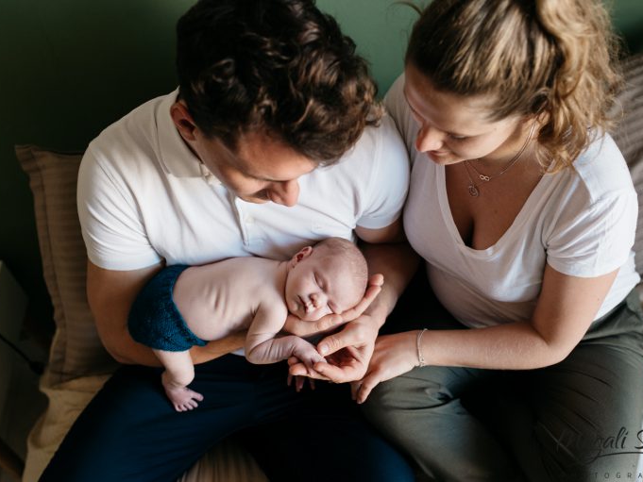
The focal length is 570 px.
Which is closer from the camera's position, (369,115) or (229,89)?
(229,89)

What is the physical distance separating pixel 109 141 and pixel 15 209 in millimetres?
703

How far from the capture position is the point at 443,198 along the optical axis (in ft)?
3.81

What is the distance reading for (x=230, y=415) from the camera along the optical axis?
1.31 meters

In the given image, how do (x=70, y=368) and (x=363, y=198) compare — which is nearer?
(x=363, y=198)

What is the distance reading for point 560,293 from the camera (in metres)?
1.09

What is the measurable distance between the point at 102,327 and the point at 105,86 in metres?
0.58

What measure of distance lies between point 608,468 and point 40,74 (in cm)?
151

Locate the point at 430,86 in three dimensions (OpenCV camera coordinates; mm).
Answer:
(167, -238, 873)

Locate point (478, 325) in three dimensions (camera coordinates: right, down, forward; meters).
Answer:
(0.38, 0.20, 1.37)

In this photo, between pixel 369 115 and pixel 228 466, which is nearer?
pixel 369 115

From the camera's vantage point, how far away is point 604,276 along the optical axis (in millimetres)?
1046

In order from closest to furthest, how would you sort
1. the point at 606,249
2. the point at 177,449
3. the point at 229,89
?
the point at 229,89
the point at 606,249
the point at 177,449

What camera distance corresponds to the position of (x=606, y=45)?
91 centimetres

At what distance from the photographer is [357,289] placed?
113 centimetres

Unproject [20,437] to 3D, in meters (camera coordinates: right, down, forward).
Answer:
(-1.02, 0.67, 1.91)

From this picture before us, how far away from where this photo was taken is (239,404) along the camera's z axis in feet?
4.31

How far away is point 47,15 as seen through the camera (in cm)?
122

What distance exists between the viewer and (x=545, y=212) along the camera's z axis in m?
1.03

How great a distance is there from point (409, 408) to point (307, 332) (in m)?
0.31

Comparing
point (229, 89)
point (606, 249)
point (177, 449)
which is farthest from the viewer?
point (177, 449)

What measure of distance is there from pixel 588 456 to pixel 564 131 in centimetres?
68

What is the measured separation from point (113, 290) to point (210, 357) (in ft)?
0.83
